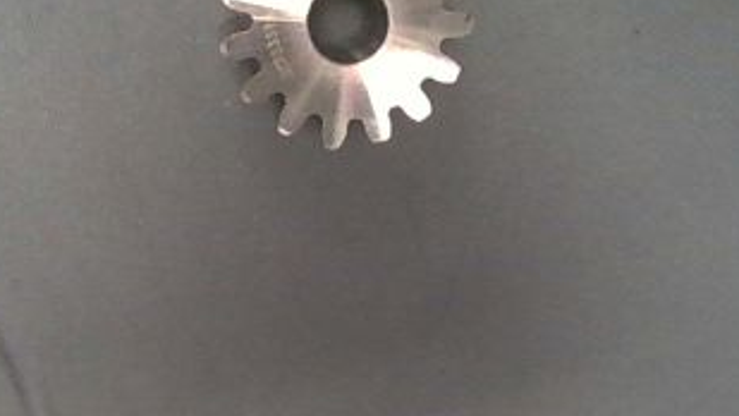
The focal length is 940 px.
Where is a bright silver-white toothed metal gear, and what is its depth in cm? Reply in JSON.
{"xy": [350, 25], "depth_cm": 19.2}
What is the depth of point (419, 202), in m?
0.24
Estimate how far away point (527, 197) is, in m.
0.24
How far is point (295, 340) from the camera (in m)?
0.25
